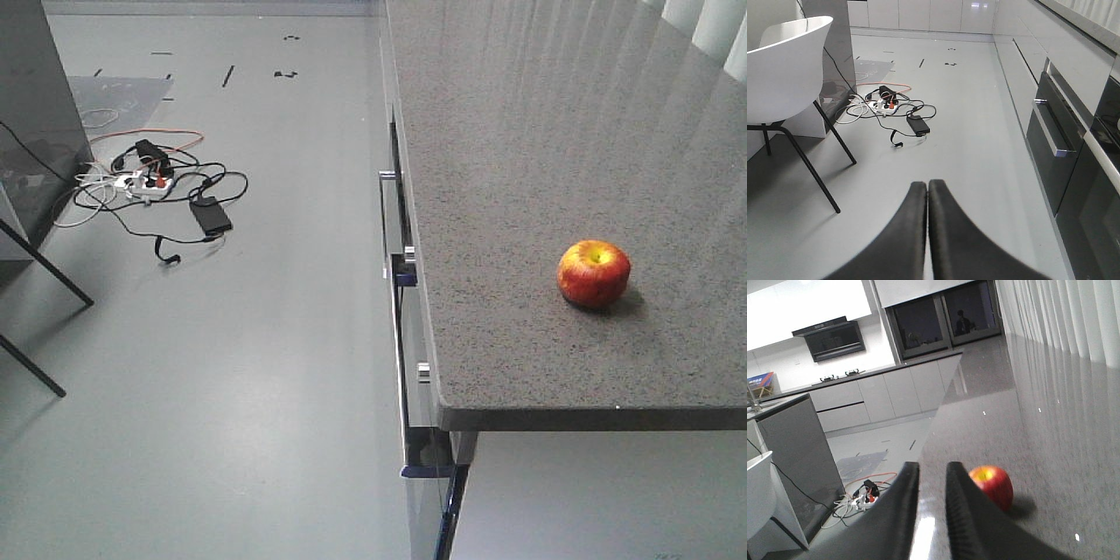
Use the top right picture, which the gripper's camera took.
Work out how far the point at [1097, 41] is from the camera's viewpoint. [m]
around 0.89 m

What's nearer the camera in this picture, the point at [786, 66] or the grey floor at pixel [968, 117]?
the point at [786, 66]

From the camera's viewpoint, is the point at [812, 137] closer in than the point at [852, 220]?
no

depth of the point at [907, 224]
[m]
around 0.08 m

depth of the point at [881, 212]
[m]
around 1.30 m

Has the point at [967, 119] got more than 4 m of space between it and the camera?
no

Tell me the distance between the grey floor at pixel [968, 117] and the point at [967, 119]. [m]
around 0.04 m

